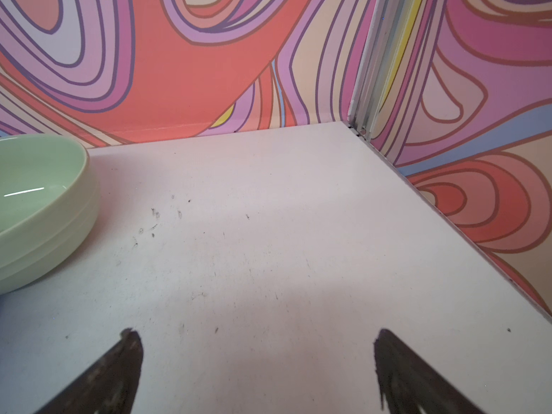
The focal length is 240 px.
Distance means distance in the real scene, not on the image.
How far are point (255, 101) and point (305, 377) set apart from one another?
1.209 ft

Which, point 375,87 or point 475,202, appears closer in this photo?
point 475,202

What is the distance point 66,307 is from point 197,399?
4.97 inches

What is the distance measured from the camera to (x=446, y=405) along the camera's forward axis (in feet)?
0.206

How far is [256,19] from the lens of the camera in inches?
13.20

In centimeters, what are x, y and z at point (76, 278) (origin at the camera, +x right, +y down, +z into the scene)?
(-17.2, 5.8, 19.3)

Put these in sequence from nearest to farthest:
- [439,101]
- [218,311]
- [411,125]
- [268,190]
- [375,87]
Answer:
[218,311] < [268,190] < [439,101] < [411,125] < [375,87]

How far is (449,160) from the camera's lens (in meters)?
0.325

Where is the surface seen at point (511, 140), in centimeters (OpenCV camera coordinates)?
(23.5, -6.3, 25.8)

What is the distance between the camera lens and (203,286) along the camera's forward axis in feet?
0.643

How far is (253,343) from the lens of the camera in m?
0.168

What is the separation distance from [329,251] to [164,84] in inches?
12.92

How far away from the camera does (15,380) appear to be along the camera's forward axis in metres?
0.141

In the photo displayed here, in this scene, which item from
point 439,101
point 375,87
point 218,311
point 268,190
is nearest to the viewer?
point 218,311

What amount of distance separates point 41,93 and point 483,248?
0.608 m

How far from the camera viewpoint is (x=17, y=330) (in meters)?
0.162

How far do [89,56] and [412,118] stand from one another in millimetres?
466

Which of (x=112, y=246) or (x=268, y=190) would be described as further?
(x=268, y=190)

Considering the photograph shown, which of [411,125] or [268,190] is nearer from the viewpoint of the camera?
[268,190]

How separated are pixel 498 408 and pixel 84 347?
268 millimetres

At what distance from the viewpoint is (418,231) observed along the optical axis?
0.253 meters

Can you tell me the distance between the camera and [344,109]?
1.504 feet

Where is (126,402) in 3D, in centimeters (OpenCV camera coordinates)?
(-5.2, 6.4, 7.9)
